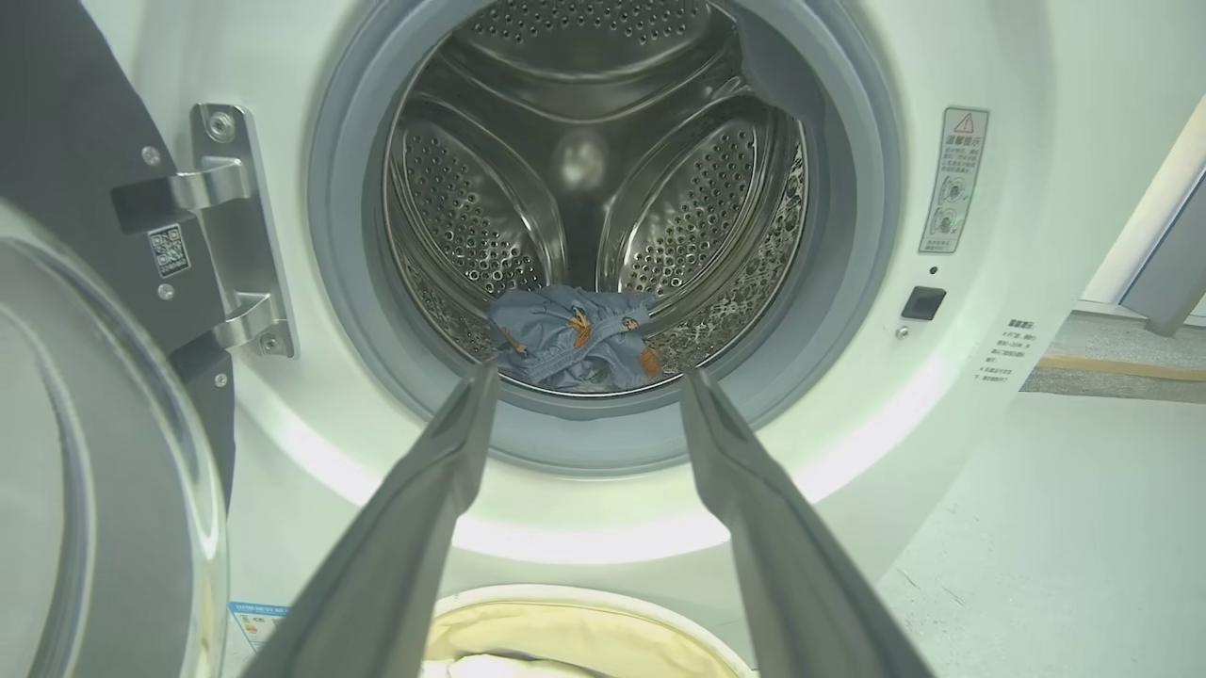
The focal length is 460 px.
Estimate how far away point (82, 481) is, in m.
0.17
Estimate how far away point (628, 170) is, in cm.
58.1
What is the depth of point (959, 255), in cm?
27.7
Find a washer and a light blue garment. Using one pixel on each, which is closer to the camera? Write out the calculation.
Washer: at (977, 119), depth ~ 23.4 cm
Light blue garment: at (567, 328), depth ~ 44.6 cm
Comparison: 23.4 < 44.6
Closer to the camera: washer
